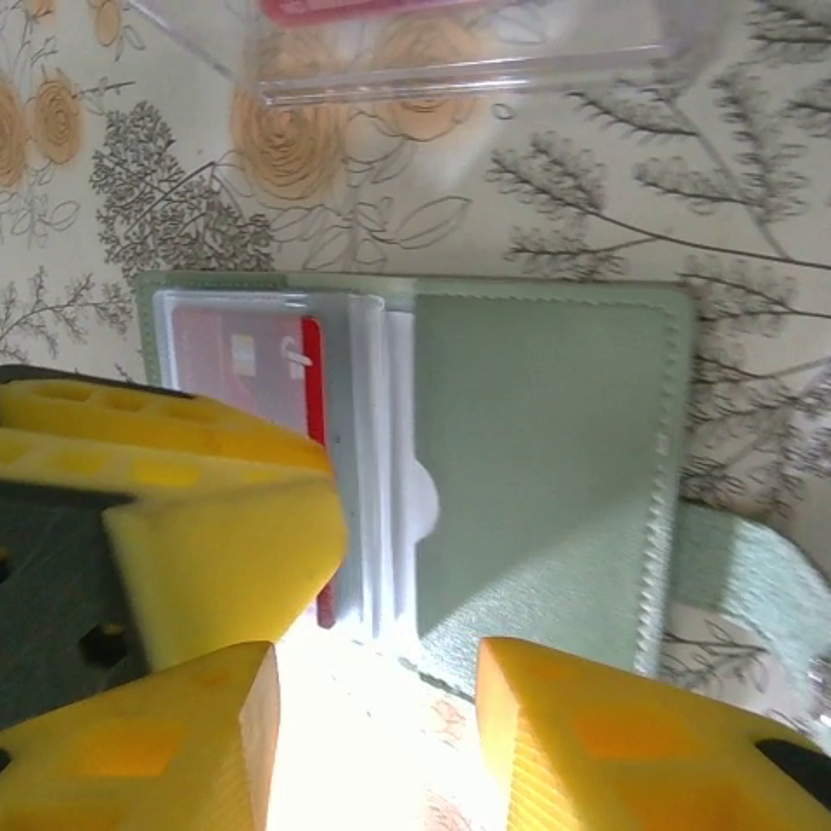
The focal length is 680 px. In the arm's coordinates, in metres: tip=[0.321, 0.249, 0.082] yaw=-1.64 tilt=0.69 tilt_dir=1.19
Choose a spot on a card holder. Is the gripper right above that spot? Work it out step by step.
Card holder: at (547, 450)
Going straight down, the gripper lands at: (559, 528)
Gap right in the picture ~ -0.003 m
Gap up in the picture ~ 0.016 m
Picture right, in the arm's axes = (cos(yaw), sin(yaw)) = (cos(-1.64), sin(-1.64)) = (-0.069, -0.998)
Picture up, in the arm's axes = (-sin(yaw), cos(yaw)) = (0.998, -0.069)
Move = gap right * picture right + gap up * picture up = -0.003 * (-0.069, -0.998) + 0.016 * (0.998, -0.069) = (0.016, 0.002) m
New position = tip + move = (0.321, 0.249) + (0.016, 0.002) = (0.337, 0.251) m
Distance to move = sqrt(0.016**2 + 0.002**2) = 0.016 m
Lined up (within 0.02 m)? 0.016 < 0.02, so yes
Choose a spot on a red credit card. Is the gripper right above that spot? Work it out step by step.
Red credit card: at (312, 367)
Going straight down, the gripper lands at: (559, 528)
Gap right in the picture ~ -0.061 m
Gap up in the picture ~ 0.029 m
Picture right, in the arm's axes = (cos(yaw), sin(yaw)) = (cos(-1.64), sin(-1.64)) = (-0.069, -0.998)
Picture up, in the arm's axes = (-sin(yaw), cos(yaw)) = (0.998, -0.069)
Move = gap right * picture right + gap up * picture up = -0.061 * (-0.069, -0.998) + 0.029 * (0.998, -0.069) = (0.033, 0.059) m
New position = tip + move = (0.321, 0.249) + (0.033, 0.059) = (0.354, 0.308) m
Distance to move = sqrt(0.033**2 + 0.059**2) = 0.068 m
Lined up (within 0.02 m)? 0.068 >= 0.02, so no
